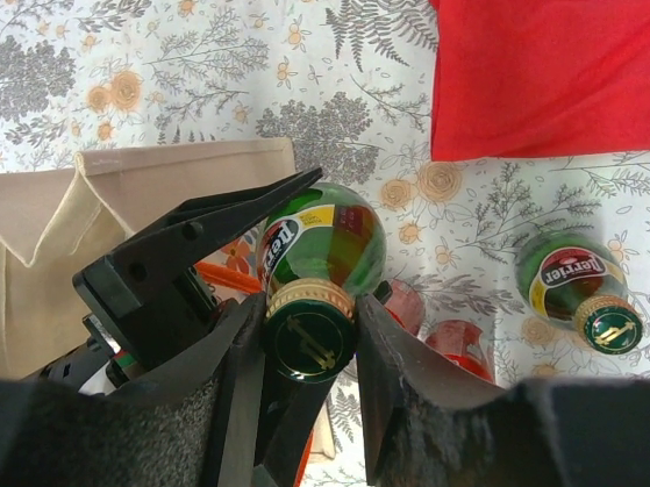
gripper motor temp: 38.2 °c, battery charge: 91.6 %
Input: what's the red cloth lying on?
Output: a floral-patterned cloth
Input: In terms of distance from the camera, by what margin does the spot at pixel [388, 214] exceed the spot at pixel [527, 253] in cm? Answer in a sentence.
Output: From the viewpoint, the spot at pixel [388, 214] is farther than the spot at pixel [527, 253] by approximately 8.8 centimeters.
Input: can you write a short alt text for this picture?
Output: a black robot gripper holds a green perrier bottle above a floral tablecloth, with another bottle lying nearby.
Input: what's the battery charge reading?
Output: 91.6 %
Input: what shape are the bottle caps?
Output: they're round, like little discs.
